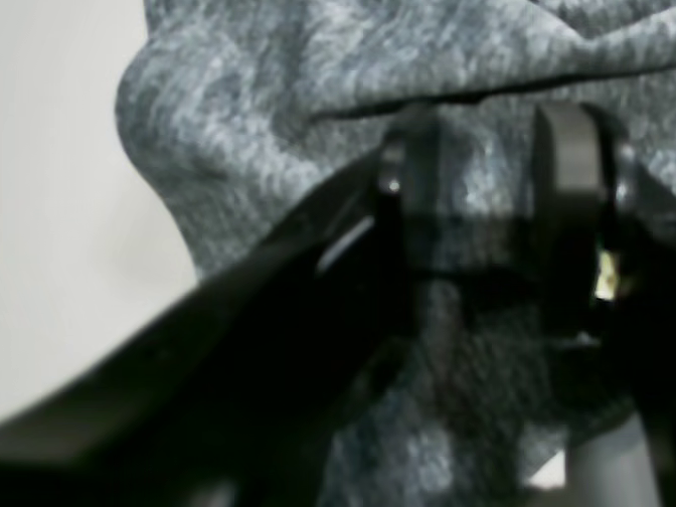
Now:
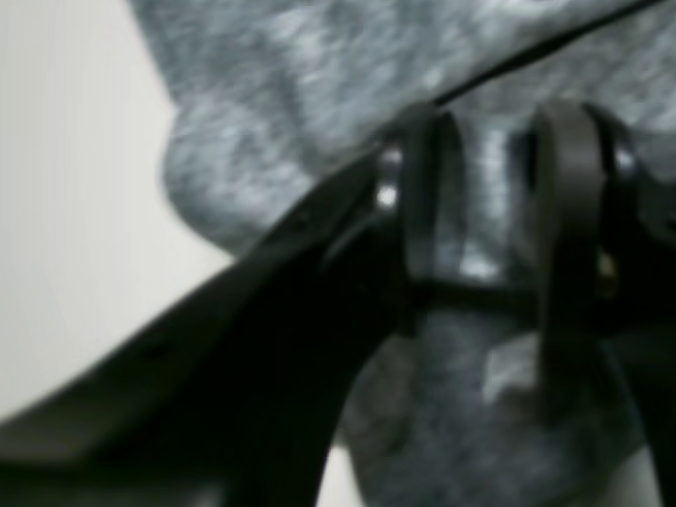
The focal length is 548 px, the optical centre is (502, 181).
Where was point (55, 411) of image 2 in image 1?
on the gripper
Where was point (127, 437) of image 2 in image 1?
on the gripper
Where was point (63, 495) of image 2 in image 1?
on the gripper
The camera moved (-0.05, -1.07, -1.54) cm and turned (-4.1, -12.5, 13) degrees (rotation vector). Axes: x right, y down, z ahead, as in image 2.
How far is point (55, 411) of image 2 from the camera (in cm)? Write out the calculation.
Match in image 1: it moves with the camera, so can't triangulate
Estimated depth ≈ 5.1 cm
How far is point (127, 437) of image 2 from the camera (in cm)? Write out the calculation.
Match in image 1: it moves with the camera, so can't triangulate
Estimated depth ≈ 4.8 cm
